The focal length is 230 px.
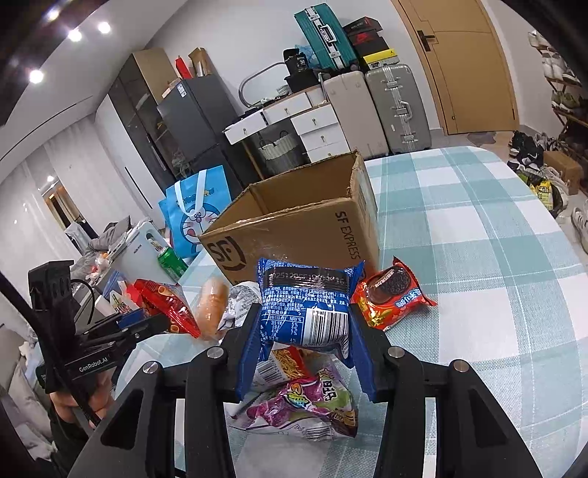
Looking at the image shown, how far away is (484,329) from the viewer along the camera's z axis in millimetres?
140

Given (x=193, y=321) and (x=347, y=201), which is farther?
(x=193, y=321)

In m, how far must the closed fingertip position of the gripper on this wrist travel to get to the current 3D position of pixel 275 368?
0.06

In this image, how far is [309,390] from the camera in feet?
0.48

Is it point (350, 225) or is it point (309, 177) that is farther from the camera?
point (309, 177)

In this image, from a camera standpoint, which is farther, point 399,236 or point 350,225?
point 399,236

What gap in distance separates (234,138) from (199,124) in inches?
16.80

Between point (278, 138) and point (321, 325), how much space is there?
2.40m

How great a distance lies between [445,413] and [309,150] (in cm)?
193.7

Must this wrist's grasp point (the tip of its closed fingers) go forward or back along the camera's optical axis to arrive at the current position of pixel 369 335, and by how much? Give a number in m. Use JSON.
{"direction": "back", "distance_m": 0.044}

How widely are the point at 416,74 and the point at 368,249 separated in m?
2.22

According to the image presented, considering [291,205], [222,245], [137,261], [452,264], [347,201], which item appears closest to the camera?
[347,201]

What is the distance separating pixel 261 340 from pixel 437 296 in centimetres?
17.5

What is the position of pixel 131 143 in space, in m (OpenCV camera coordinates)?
(-2.314, -1.479, 2.080)

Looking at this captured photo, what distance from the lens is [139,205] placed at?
2.84 m

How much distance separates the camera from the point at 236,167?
202.9 centimetres

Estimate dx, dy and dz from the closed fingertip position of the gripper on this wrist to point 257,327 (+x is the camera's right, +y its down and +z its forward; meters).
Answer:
(-0.021, -0.005, -0.036)

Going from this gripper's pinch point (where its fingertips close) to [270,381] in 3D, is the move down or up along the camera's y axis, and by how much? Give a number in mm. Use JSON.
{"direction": "down", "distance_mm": 62}

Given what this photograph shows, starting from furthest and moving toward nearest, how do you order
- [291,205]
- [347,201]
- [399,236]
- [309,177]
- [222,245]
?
[291,205]
[309,177]
[399,236]
[222,245]
[347,201]

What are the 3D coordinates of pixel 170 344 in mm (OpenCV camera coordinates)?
(-218, 147, 297)

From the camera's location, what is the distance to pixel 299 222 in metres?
0.20

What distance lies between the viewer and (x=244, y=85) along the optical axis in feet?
5.79

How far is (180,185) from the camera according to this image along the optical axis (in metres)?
0.62

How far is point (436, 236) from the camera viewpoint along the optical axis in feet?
0.81

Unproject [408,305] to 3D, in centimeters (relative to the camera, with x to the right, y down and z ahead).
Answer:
(8.8, 4.4, 17.4)

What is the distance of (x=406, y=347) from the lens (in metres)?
0.17

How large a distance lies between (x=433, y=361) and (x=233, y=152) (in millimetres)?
2273
